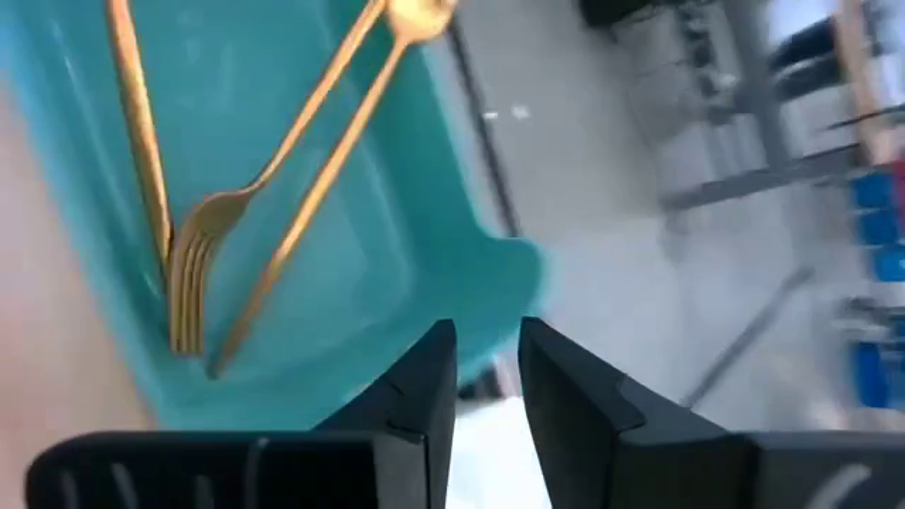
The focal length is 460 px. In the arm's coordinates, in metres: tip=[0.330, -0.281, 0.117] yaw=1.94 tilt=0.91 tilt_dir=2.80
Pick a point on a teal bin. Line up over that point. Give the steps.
Teal bin: at (354, 283)
Spot straight below the gripper: (303, 357)
Offset right in the image ≈ 0.021 m
Offset up in the image ≈ 0.035 m
Image right, in the arm's axes = (cos(yaw), sin(yaw)) = (cos(1.94), sin(1.94)) = (-0.361, 0.933)
Image up, in the arm's axes = (-sin(yaw), cos(yaw)) = (-0.933, -0.361)
Move = offset right × image right + offset up × image up = 0.021 × (-0.361, 0.933) + 0.035 × (-0.933, -0.361) = (-0.040, 0.007) m
New position = tip + move = (0.330, -0.281) + (-0.040, 0.007) = (0.290, -0.274) m
Length of the move = √((-0.040)² + 0.007²) = 0.041 m
Lined up already (within 0.02 m)? 0.041 ≥ 0.02, so no
